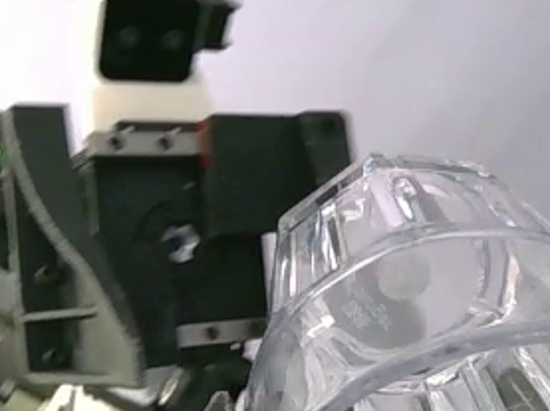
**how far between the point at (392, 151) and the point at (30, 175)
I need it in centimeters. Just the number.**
57.8

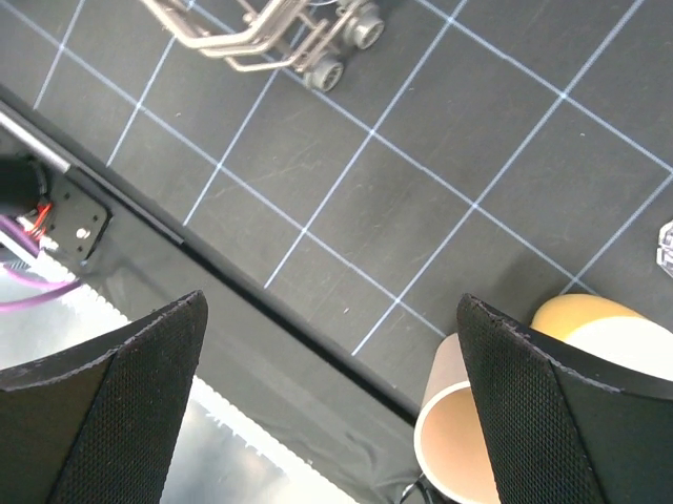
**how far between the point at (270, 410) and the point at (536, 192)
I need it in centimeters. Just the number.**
32.8

